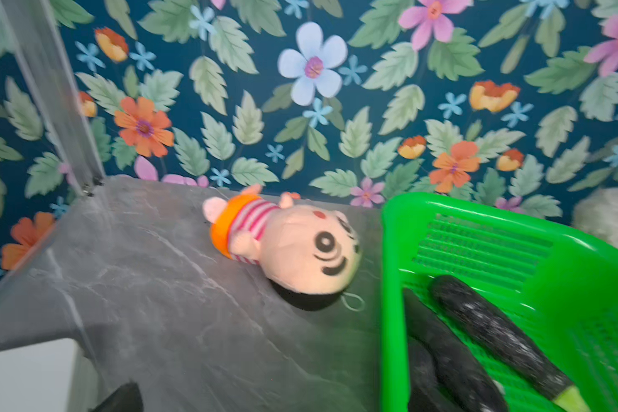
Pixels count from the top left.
If the eggplant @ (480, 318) is the target, which direction of camera turn would worsen the aim, left or right? Return JSON. -> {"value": "left"}
Which thirds line could the eggplant reach without crossing the centre of the frame: left or right? Return JSON. -> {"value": "right"}
Could the gripper sweep through the whole right half of the photo and hit the part of the green perforated plastic basket @ (605, 318)? Return JSON. -> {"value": "yes"}
